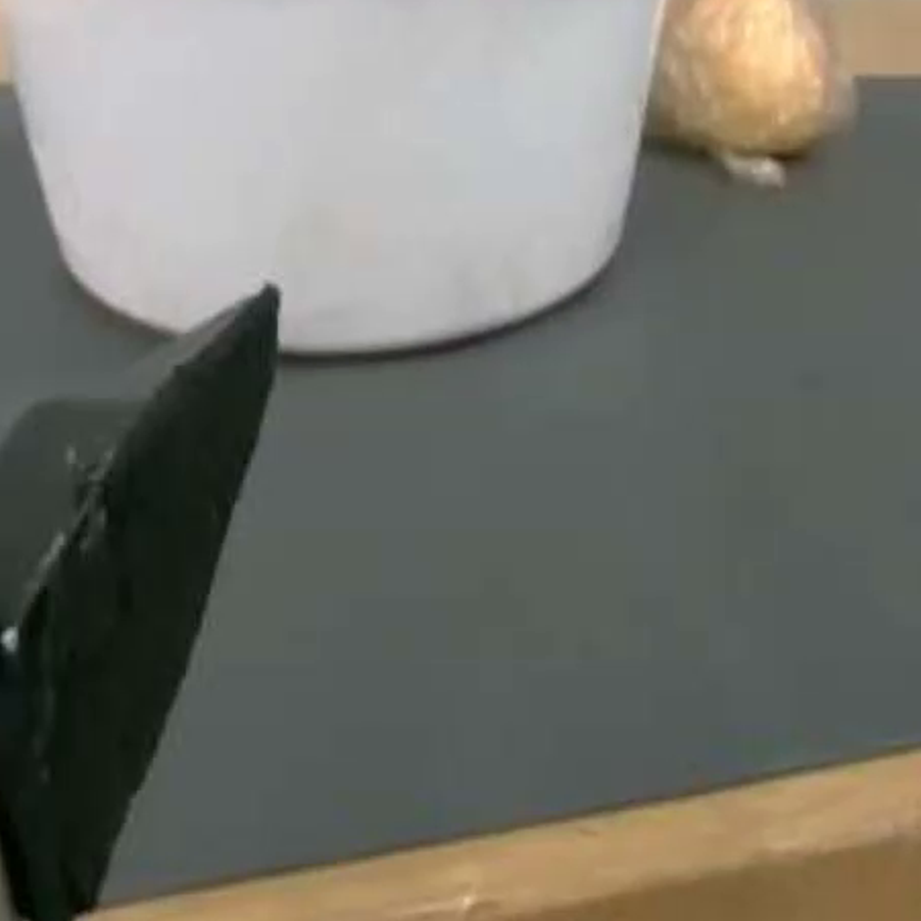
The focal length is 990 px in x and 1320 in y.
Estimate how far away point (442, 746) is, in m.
0.168
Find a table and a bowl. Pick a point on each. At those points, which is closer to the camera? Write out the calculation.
Table: at (660, 879), depth ≈ 15.5 cm
Bowl: at (325, 82), depth ≈ 23.0 cm
Comparison: 15.5 < 23.0
Closer to the camera: table
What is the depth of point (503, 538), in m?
0.213
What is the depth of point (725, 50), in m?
0.408
